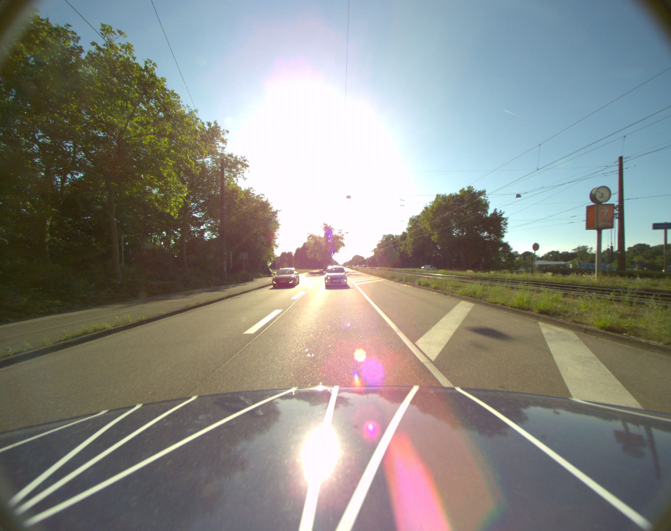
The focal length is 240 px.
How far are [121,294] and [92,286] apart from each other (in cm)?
106

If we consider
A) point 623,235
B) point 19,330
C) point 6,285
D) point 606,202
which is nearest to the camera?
point 19,330

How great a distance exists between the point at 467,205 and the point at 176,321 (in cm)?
5768

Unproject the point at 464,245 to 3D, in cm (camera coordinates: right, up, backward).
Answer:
(2999, 522, -5527)

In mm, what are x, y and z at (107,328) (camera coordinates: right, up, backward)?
(-6410, -1673, -6596)

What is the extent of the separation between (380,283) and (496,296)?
959 centimetres

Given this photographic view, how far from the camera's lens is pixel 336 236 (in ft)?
187

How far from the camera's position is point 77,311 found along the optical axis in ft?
28.3

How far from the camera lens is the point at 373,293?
12407 mm

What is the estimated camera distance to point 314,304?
33.7 feet

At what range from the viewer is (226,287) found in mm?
18601

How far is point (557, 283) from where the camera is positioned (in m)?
13.6

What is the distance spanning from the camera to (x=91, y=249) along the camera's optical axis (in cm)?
1871

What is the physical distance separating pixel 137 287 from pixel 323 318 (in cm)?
1019

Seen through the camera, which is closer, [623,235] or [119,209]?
[119,209]

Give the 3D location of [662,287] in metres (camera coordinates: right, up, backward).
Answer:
(13.64, -0.79, -9.88)

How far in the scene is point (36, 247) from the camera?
15718 millimetres

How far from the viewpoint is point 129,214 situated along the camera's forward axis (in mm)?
17352

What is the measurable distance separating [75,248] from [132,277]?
9032mm

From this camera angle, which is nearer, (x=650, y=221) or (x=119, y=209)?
(x=119, y=209)

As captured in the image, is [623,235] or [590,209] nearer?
[590,209]

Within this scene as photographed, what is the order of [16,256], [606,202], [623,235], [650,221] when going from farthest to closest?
1. [623,235]
2. [650,221]
3. [16,256]
4. [606,202]

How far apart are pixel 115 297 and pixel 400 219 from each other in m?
21.0
